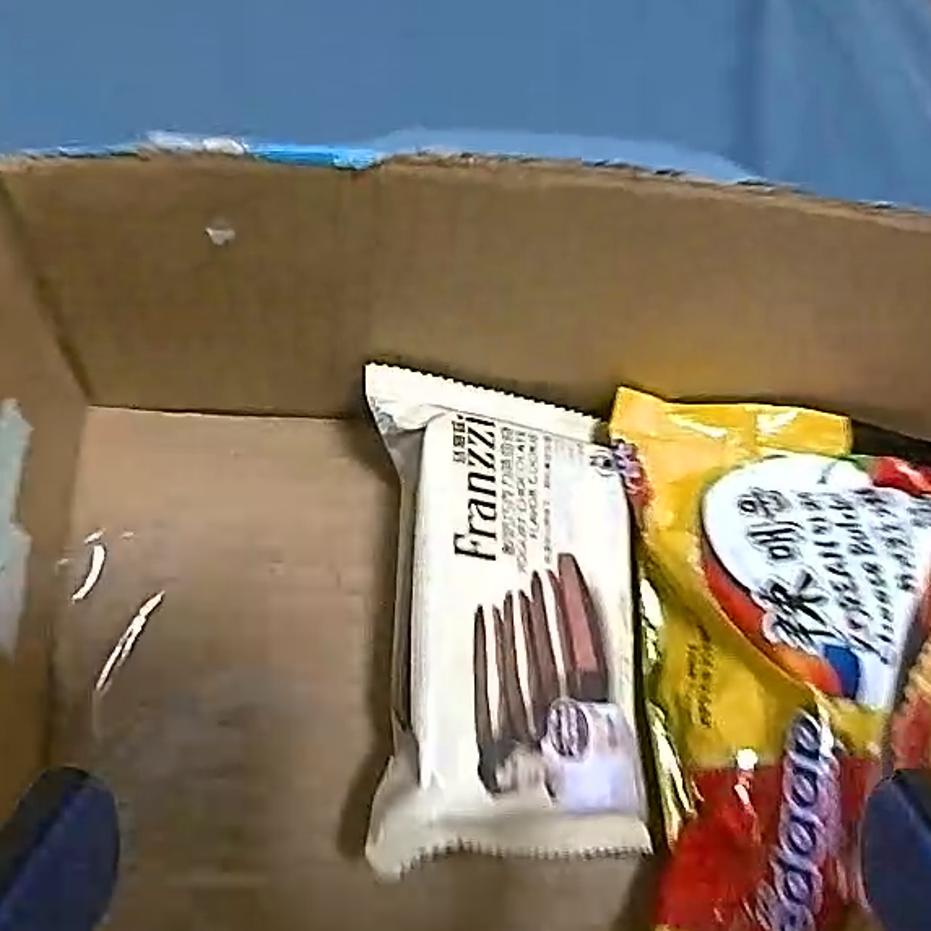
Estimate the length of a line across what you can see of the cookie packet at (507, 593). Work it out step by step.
Actual size ≈ 11.2 cm
Edges: (507, 395), (507, 853)
Size in pixels = 853 − 395 = 458 px
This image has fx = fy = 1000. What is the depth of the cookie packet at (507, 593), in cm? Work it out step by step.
Distance = focal length × actual size ÷ size in pixels = 1000 × 11.2 ÷ 458 = 24.5 cm
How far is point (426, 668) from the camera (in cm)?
22.0
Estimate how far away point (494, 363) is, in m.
0.251
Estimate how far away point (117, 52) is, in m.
0.777
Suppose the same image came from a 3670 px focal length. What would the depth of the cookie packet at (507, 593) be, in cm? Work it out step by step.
Distance = focal length × actual size ÷ size in pixels = 3670 × 11.2 ÷ 458 = 89.7 cm
